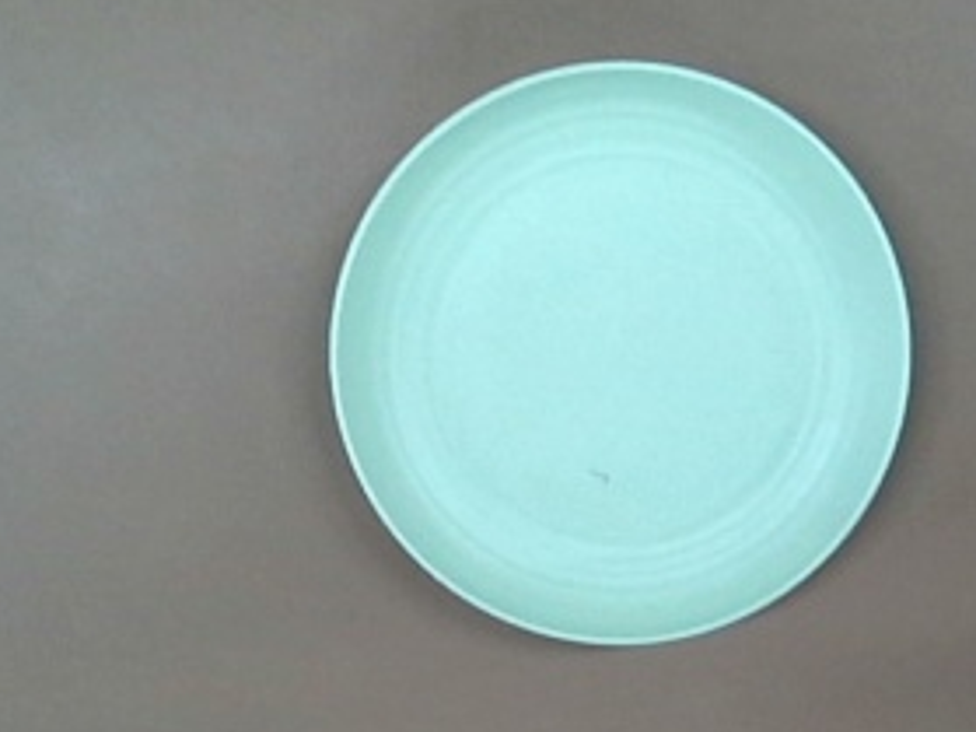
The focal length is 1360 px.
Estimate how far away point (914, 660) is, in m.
0.570
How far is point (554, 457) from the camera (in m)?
0.553
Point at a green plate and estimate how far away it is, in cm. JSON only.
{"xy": [624, 351], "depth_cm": 54.6}
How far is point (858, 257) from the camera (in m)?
0.524
